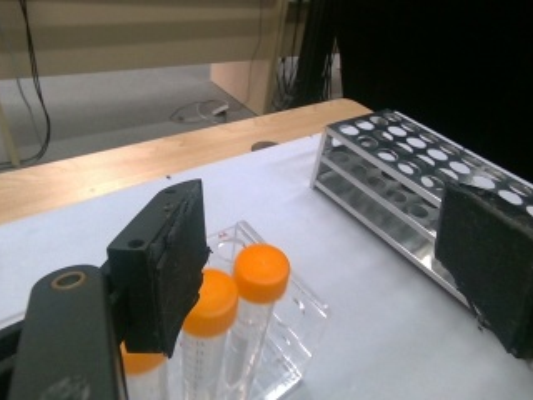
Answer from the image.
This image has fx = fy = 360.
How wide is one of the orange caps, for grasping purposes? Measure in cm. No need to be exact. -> 2
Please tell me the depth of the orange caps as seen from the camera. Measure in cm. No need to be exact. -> 13
